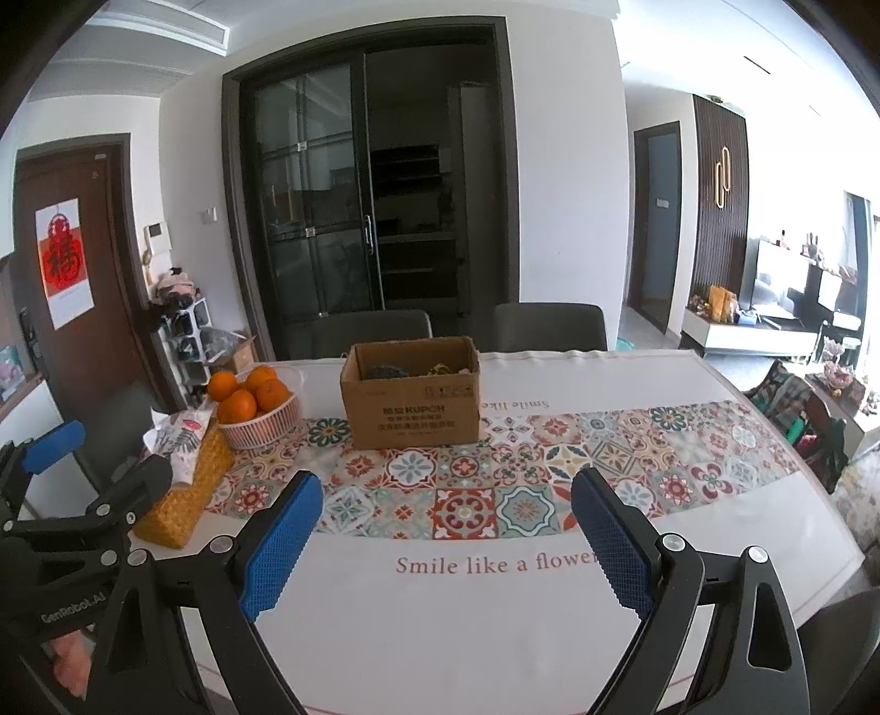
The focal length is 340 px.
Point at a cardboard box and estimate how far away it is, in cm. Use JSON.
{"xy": [429, 411], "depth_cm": 57.2}
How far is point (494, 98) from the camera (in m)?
1.33
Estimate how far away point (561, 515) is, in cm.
45.8
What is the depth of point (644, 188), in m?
2.97
